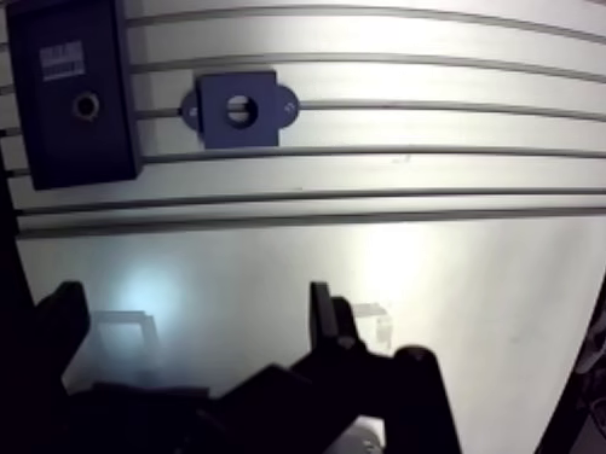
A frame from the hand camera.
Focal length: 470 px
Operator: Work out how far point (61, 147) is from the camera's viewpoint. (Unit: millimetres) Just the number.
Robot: 452
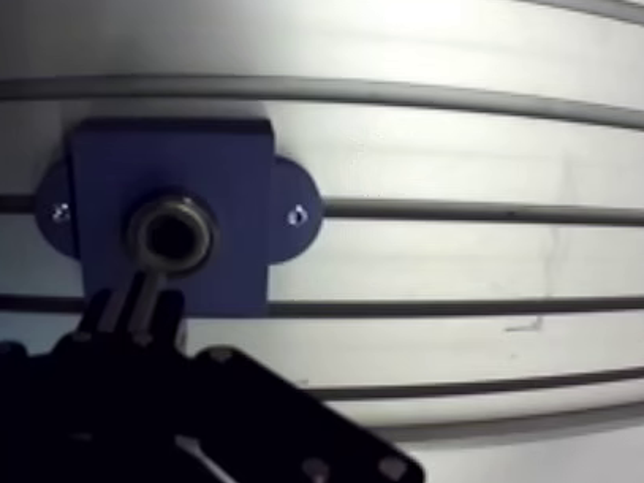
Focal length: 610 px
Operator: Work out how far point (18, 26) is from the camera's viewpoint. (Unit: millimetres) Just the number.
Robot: 204
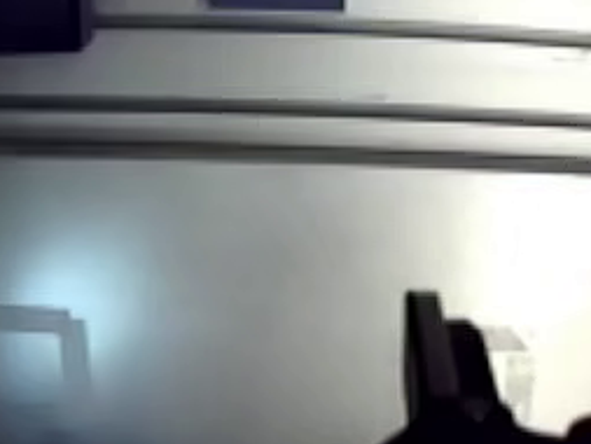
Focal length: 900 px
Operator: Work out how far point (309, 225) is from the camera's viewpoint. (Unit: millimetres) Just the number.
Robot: 545
